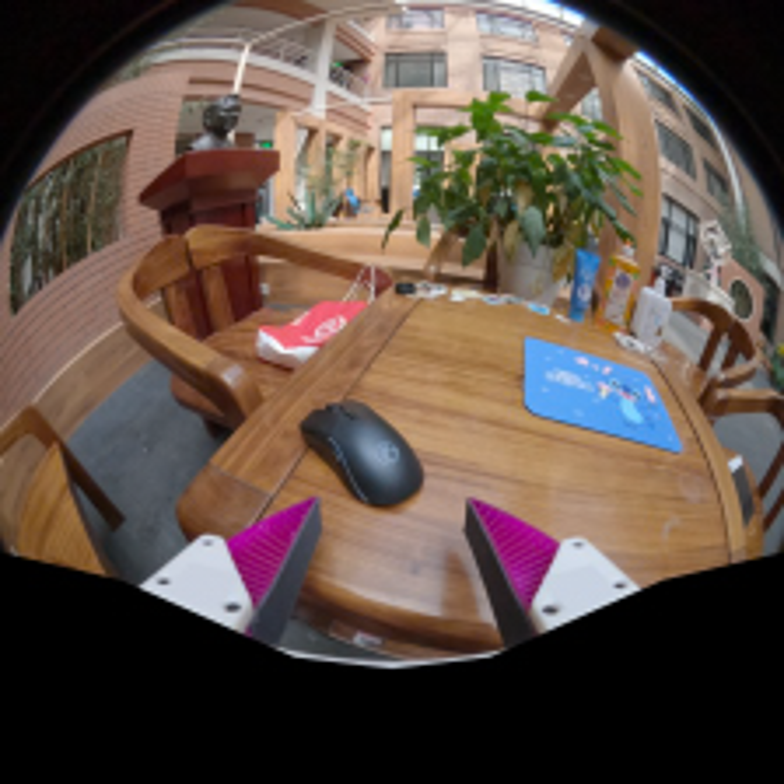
(1) If a sensor reports each object's distance from the lens in meters, which reading would be lower, the potted plant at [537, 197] or the dark mouse?
Solution: the dark mouse
(2) Which side of the photo is the potted plant on, right or left?
Solution: right
(3) Once the photo is flipped left to right, which side of the frame holds the potted plant, left or right?
Solution: left
(4) Ranked by vertical place in the image, with rank 1 nearest the top edge, which of the potted plant or the dark mouse has the higher-numbered rank?
Solution: the dark mouse
(5) If the lens is focused on the dark mouse, should I tell the photographer to turn the focus farther or nearer to sharpen the potted plant?
Solution: farther
